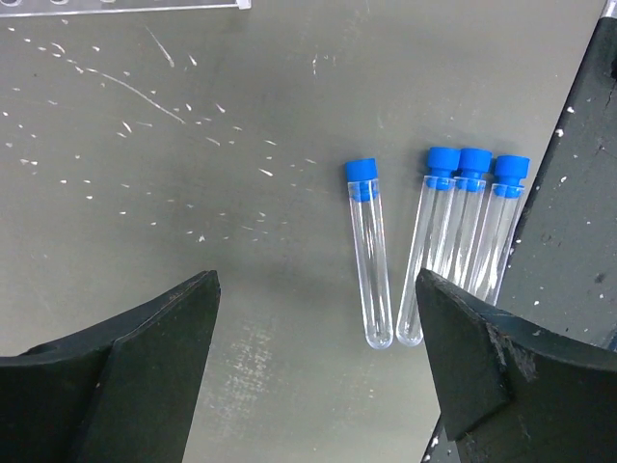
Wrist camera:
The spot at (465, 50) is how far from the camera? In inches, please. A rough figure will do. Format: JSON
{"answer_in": 6}

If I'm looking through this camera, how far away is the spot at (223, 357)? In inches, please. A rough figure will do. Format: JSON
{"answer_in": 7}

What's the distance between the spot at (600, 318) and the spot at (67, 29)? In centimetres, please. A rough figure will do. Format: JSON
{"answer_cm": 27}

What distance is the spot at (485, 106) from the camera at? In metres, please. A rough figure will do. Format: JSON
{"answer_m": 0.16}

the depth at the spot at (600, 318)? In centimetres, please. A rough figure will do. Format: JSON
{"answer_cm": 18}

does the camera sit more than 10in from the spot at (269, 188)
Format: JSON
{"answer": false}

